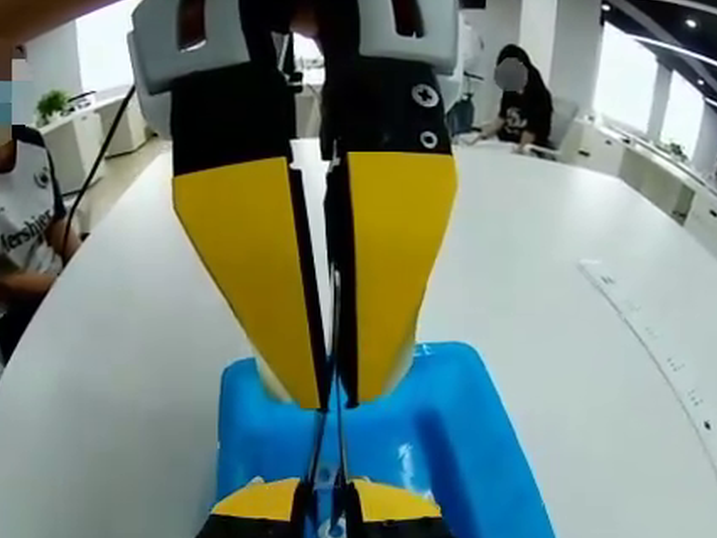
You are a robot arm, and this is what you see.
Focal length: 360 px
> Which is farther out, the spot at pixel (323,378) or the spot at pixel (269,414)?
The spot at pixel (269,414) is further away.
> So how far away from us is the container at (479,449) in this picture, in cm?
It's roughly 14.4 cm from the lens.
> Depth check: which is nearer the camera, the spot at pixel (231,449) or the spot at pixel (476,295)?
The spot at pixel (231,449) is closer to the camera.
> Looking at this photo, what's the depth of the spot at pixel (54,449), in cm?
Looks like 13.6 cm.
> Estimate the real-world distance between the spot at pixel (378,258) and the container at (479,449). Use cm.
Best guess: 12.9 cm.
